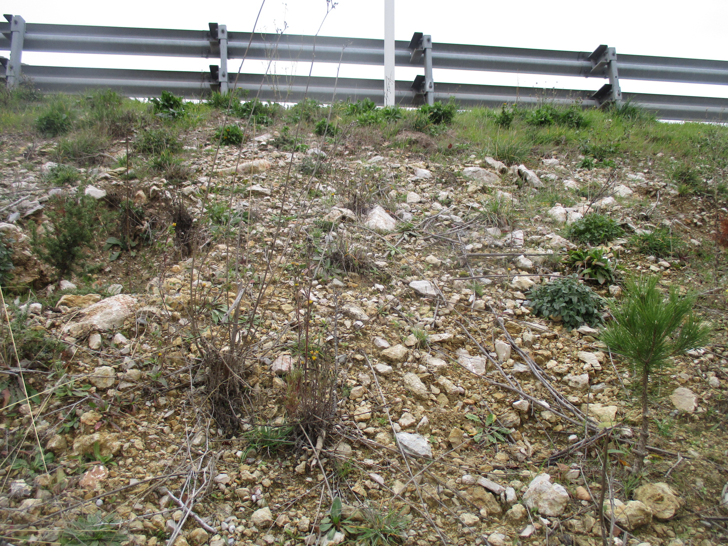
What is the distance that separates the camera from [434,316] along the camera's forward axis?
2432 millimetres

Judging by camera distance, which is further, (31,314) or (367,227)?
(367,227)

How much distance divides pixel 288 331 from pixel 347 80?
17.1 feet

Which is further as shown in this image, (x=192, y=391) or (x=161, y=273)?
(x=161, y=273)

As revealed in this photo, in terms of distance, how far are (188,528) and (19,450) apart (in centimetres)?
77

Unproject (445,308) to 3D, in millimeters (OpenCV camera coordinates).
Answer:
(552, 238, 2574)

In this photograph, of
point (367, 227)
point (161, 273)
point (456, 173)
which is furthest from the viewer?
point (456, 173)

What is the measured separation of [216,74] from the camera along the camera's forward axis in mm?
5766

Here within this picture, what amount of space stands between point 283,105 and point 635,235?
15.7 ft

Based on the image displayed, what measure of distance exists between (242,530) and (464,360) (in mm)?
1381

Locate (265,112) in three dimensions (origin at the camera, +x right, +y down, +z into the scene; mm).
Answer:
(-1376, -2231, 5309)

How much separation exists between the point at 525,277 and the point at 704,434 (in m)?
1.36

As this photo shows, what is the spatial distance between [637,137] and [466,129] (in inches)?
91.6

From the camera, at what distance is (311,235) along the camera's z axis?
304 centimetres

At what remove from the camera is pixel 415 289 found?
2709mm

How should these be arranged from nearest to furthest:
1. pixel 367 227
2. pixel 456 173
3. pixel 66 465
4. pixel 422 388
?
pixel 66 465
pixel 422 388
pixel 367 227
pixel 456 173

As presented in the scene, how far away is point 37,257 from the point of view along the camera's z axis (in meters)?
2.54

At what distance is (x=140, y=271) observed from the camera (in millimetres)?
2738

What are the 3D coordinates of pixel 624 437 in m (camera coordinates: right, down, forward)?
(1.18, 0.75, 1.74)

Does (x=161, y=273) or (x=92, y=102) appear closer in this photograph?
(x=161, y=273)

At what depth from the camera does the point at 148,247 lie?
9.67 ft

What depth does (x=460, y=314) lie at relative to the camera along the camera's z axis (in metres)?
2.52

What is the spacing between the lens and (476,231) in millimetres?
3395
